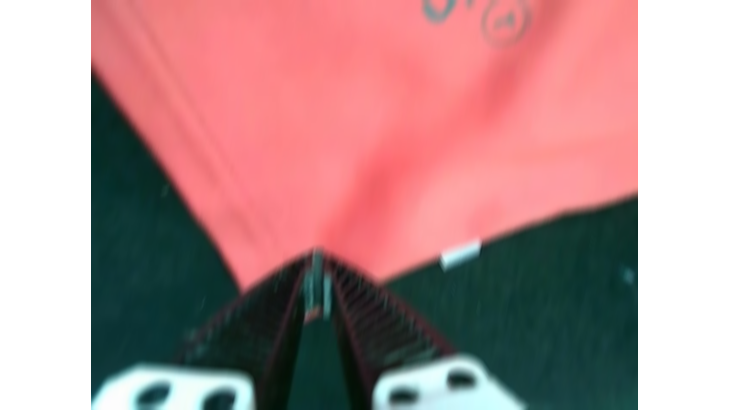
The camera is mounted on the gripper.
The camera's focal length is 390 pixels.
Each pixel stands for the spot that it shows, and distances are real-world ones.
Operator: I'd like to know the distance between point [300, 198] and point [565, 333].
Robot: 4.5 inches
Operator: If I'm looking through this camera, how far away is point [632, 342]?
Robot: 5.9 inches
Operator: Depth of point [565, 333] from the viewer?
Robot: 5.9 inches
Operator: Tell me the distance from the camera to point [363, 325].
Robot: 3.7 inches
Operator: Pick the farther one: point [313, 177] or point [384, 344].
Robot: Point [313, 177]
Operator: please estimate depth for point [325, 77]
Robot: 4.6 inches
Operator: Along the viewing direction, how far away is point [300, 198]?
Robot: 5.0 inches
